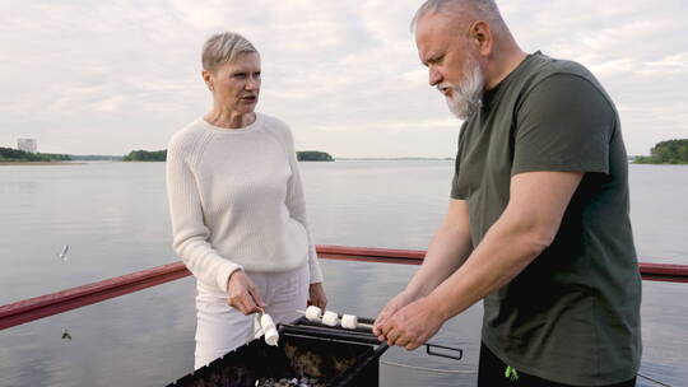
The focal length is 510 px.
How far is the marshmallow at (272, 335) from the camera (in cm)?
175.2
